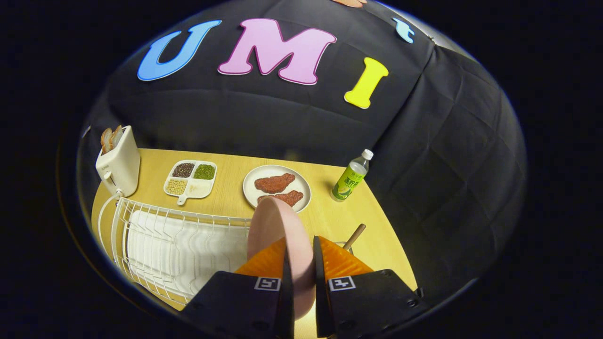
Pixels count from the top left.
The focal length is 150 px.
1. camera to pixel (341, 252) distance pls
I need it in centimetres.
That's 10.7 cm.
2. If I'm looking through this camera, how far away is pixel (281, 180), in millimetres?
Looks like 451 mm.
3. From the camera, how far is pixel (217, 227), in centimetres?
Around 29.7 cm.
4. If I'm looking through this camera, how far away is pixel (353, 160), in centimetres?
Estimated at 40.8 cm.
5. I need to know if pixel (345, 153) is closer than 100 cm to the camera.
Yes
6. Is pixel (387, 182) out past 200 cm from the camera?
No
